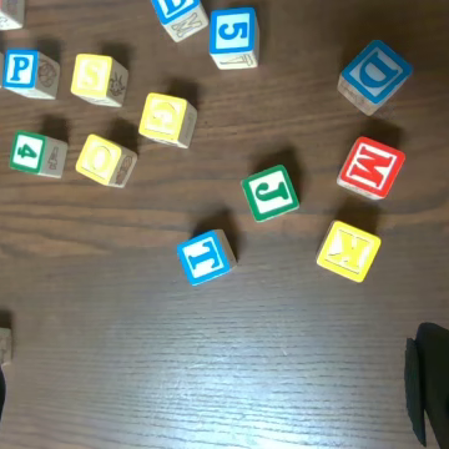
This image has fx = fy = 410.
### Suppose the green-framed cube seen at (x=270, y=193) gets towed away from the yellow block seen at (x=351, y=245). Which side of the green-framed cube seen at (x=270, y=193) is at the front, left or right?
Left

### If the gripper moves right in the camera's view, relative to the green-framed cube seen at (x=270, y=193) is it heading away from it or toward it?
Toward it

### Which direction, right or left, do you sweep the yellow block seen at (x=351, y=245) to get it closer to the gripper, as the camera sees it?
Left

